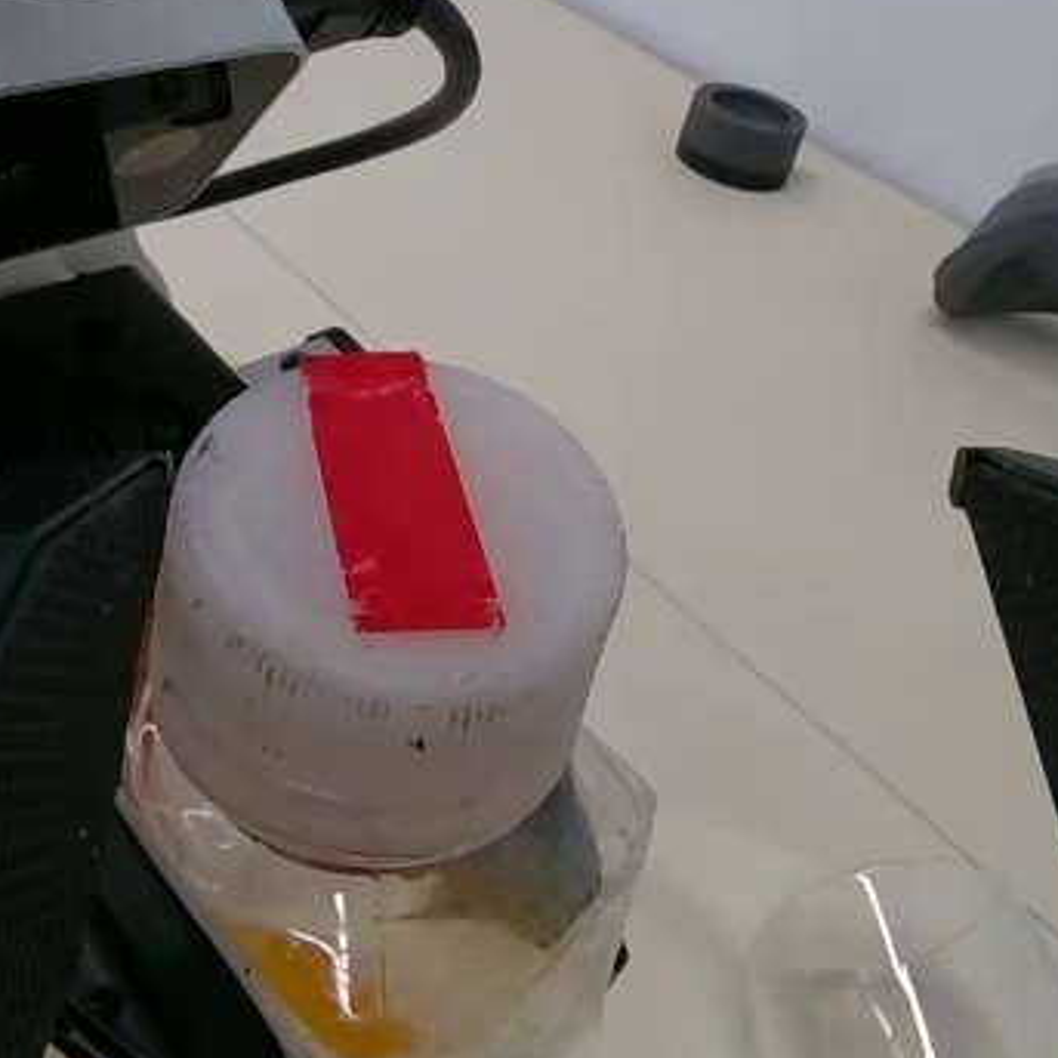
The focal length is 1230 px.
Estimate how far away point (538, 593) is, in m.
0.098
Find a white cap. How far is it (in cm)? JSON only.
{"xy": [374, 754], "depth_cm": 9.3}
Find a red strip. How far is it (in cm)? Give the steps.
Position in the image: (402, 516)
Opposite edges: (331, 511), (460, 481)
Size in the image = √((460 - 331)² + (511 - 481)²) = 132 px
Physical size ≈ 1.1 cm
Depth = focal length × physical size / size in the image = 1230 × 1.1 / 132 = 10.2 cm
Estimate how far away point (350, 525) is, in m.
0.100
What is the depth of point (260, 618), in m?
0.094
